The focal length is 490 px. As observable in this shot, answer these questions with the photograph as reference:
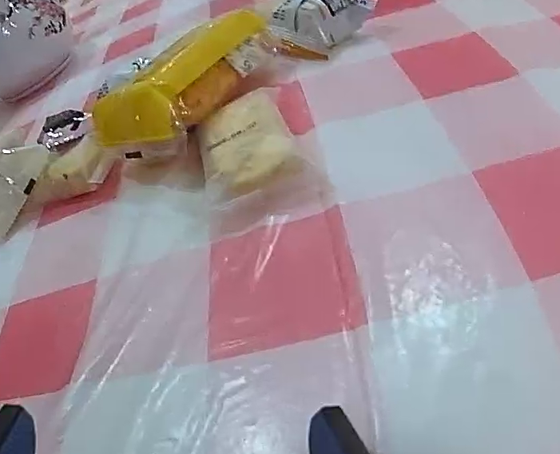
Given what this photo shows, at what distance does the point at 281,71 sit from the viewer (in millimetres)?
287

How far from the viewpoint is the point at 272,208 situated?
202mm

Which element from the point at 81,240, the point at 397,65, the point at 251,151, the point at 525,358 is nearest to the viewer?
the point at 525,358

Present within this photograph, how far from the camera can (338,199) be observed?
195 millimetres

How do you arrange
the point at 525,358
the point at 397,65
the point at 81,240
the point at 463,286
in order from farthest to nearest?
1. the point at 397,65
2. the point at 81,240
3. the point at 463,286
4. the point at 525,358

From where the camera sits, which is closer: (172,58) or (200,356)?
(200,356)

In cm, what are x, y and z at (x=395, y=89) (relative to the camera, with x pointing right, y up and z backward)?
(6.0, 6.9, -23.8)

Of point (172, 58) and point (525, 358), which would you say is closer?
point (525, 358)

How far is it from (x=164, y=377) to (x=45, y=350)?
6.5cm

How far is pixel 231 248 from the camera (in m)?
0.19

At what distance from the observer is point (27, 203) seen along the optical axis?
265mm

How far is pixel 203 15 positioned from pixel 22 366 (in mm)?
349

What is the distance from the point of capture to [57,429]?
153 millimetres

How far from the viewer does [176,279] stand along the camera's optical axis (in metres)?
0.19

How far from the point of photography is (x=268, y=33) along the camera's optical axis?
0.28 metres

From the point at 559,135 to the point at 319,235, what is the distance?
0.379 feet

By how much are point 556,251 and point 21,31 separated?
45.5 cm

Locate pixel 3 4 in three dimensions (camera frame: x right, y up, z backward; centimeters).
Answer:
(-24.7, 22.4, -38.1)

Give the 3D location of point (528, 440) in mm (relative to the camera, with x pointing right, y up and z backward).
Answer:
(69, -53, -110)

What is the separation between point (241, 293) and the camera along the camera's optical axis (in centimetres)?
17.6

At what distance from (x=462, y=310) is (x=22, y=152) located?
0.796 feet

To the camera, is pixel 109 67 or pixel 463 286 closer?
pixel 463 286

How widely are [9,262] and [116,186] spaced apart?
7.3 cm
